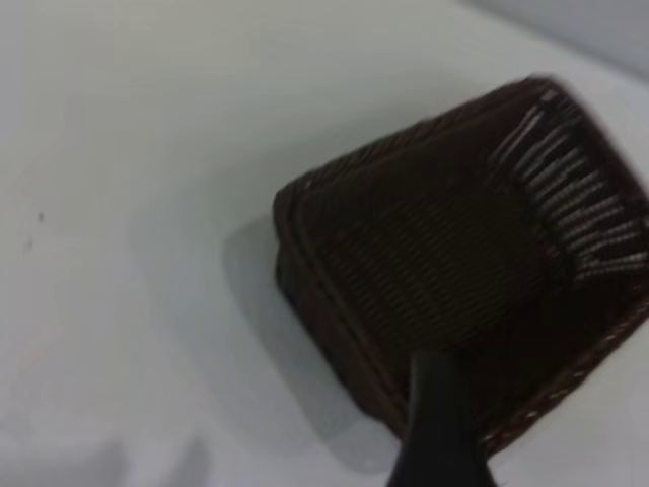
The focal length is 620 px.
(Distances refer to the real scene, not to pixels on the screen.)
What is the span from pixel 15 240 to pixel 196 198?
12.3cm

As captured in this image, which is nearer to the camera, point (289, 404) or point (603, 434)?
point (289, 404)

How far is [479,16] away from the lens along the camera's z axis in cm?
66.7

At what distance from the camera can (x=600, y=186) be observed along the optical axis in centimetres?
51.1

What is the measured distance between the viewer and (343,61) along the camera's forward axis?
1.875 ft

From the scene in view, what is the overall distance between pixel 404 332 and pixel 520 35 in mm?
389

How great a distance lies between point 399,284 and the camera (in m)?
0.493

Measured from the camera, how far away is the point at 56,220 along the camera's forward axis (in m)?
0.422

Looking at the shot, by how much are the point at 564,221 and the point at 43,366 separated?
42.4cm

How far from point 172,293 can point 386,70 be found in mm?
301

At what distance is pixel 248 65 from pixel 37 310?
0.264 metres

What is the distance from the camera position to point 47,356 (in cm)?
38.9

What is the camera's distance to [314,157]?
1.703ft

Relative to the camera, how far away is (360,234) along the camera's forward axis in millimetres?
499

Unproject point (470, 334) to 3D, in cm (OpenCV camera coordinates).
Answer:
(11.1, 6.7, 49.9)

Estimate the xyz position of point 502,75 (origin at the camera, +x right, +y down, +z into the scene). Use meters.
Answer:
(0.176, -0.181, 0.643)

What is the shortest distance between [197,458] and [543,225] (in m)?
0.356

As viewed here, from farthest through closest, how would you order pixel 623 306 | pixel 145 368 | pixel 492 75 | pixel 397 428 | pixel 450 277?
pixel 492 75
pixel 450 277
pixel 623 306
pixel 145 368
pixel 397 428

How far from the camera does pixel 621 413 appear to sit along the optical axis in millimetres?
542

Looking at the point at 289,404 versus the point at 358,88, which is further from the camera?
the point at 358,88

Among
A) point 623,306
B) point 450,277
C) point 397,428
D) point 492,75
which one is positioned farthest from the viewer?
point 492,75

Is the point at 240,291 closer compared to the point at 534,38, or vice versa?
the point at 240,291

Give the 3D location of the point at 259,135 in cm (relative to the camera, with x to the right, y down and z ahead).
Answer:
(-5.9, -9.4, 50.7)
